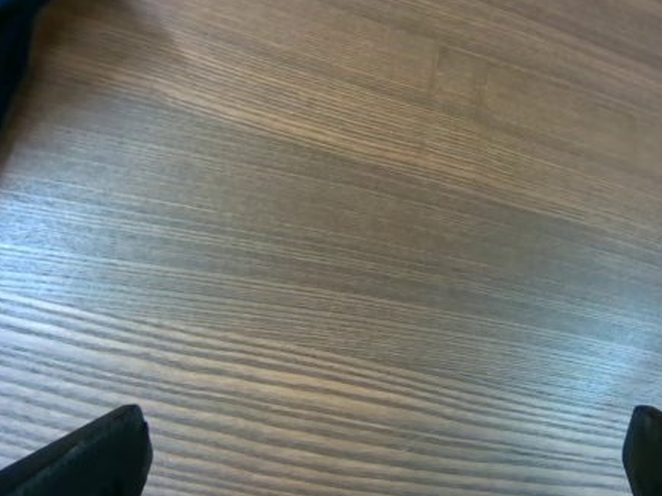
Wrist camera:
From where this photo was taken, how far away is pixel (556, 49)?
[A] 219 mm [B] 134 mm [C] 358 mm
C
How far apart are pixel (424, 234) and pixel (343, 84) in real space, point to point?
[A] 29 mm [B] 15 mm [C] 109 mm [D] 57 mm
C
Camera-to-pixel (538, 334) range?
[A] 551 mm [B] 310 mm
B
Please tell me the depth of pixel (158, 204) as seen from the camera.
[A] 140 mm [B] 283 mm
B
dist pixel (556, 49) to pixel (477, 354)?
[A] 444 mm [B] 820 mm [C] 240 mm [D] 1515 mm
C
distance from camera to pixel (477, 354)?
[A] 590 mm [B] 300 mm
B
